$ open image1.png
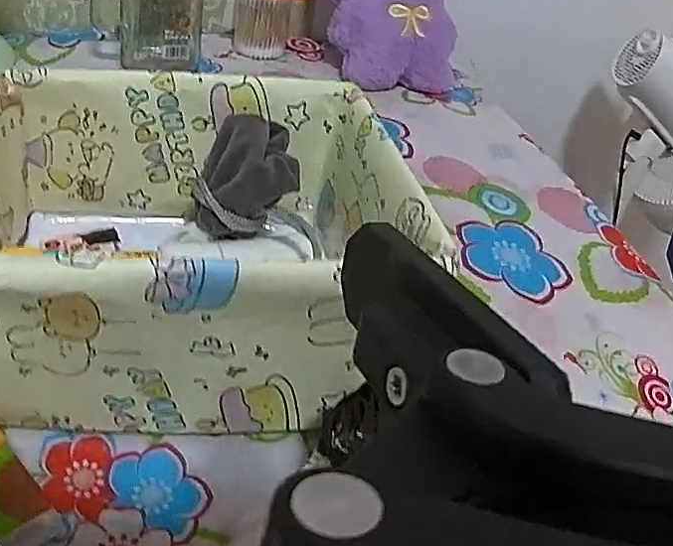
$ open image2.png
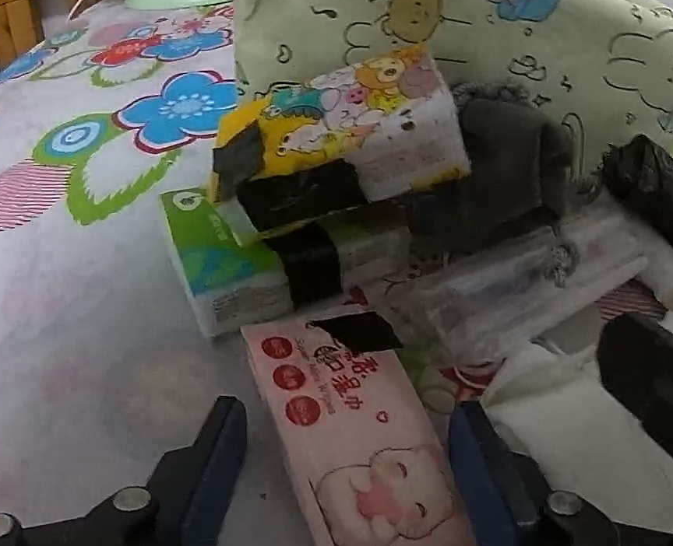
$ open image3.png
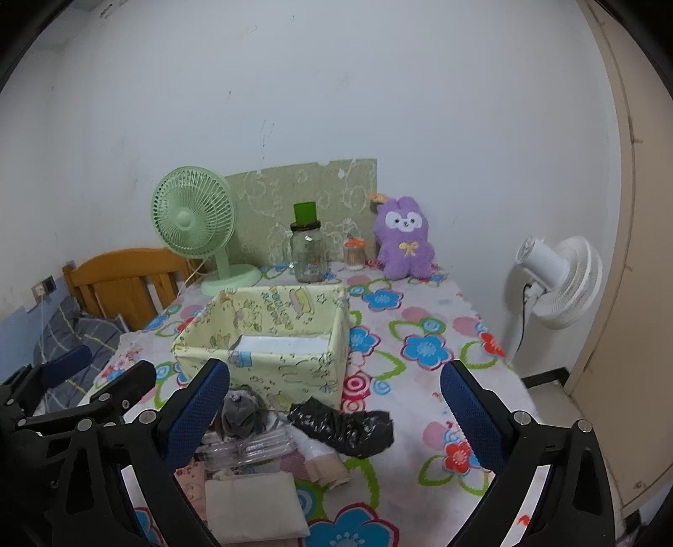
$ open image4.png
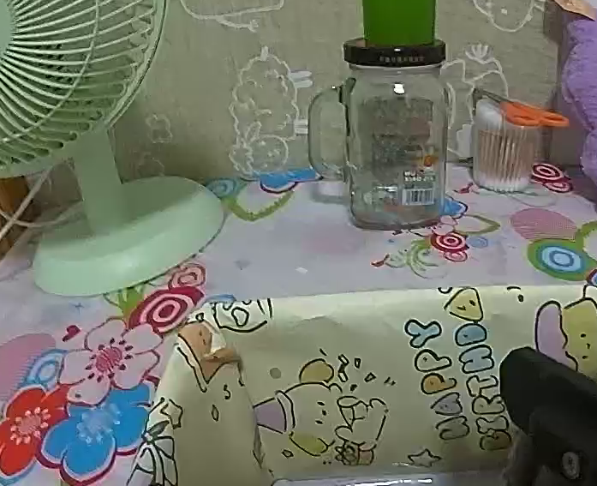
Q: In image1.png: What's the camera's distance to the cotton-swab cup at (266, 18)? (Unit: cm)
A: 56.8
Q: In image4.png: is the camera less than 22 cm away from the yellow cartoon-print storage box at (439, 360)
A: Yes.
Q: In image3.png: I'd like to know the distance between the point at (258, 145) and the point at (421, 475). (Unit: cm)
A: 77.4
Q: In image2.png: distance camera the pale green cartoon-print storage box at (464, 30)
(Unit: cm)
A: 15.3
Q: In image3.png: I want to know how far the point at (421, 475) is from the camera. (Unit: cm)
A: 19.6
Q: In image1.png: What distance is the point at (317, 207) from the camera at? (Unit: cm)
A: 35.2
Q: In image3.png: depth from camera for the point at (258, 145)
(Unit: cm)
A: 61.6
